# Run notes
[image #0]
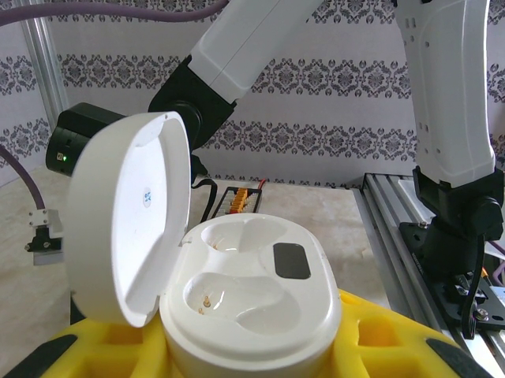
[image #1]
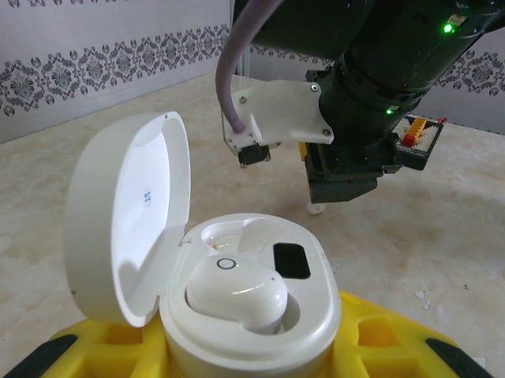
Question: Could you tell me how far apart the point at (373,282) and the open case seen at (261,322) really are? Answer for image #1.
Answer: 23.7 cm.

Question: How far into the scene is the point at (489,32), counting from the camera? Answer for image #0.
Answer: 53.1 cm.

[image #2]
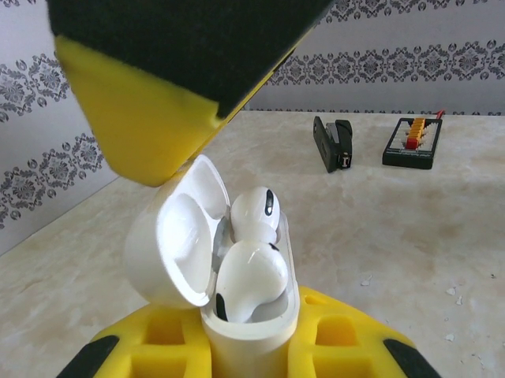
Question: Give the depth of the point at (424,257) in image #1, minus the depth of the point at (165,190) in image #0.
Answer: 19.3 cm.

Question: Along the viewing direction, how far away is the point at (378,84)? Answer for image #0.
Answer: 61.6 cm.

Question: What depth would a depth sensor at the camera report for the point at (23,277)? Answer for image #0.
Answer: 39.2 cm.

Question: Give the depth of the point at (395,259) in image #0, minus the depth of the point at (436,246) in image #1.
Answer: 14.8 cm.

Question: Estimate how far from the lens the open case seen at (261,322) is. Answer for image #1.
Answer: 5.9 cm.

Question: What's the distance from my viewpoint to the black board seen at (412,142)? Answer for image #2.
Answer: 46.3 cm.

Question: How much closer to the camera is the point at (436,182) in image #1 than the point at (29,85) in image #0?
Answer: 27.8 cm.

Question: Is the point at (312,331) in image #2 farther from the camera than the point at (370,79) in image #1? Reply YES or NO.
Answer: NO.

